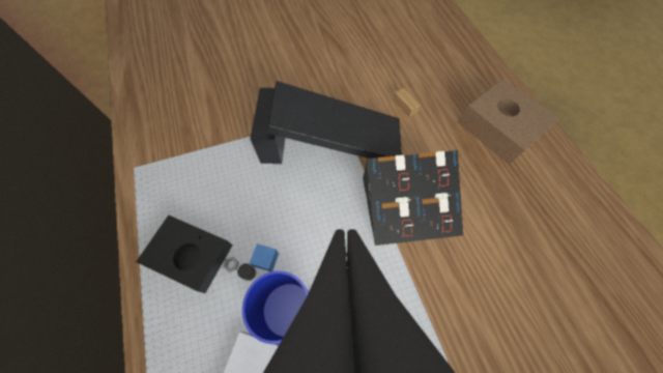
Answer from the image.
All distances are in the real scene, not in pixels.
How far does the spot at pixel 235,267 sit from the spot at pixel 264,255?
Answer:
2.0 inches
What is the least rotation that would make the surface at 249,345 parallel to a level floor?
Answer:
0°
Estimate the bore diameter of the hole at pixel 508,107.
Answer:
1.5 inches
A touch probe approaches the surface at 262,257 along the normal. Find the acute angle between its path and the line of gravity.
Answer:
0°
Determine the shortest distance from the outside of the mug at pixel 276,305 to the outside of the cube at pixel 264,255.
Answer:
0.8 inches
